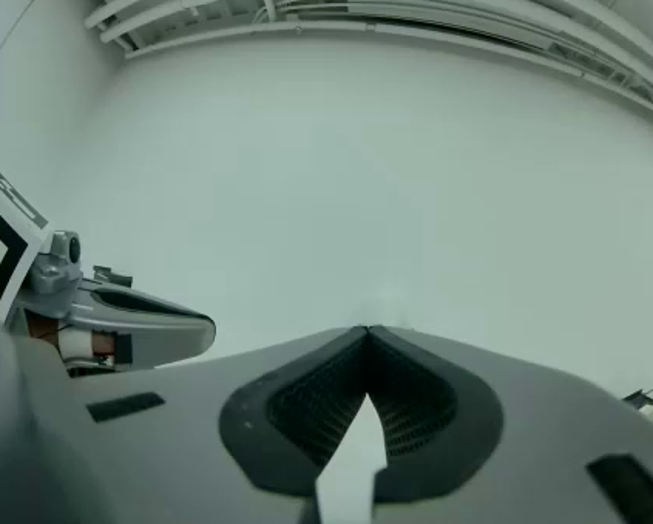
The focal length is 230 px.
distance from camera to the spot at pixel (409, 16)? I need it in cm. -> Depth: 79.2 cm.
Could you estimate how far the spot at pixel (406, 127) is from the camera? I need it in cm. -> 81.4 cm.
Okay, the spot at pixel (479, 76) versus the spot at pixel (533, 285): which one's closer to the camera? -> The spot at pixel (533, 285) is nearer the lens.
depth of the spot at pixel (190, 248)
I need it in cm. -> Looks like 89.0 cm.
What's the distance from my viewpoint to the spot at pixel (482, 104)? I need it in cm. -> I'd estimate 77.0 cm.
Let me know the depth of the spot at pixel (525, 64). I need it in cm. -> The depth is 74.6 cm.
